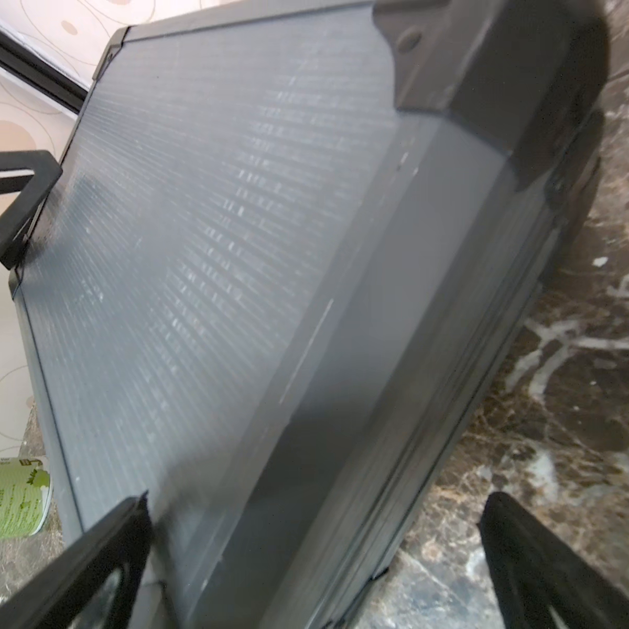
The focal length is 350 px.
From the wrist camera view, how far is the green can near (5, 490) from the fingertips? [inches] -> 16.2
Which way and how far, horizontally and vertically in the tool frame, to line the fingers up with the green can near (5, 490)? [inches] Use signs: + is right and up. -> [-12.1, -8.4]
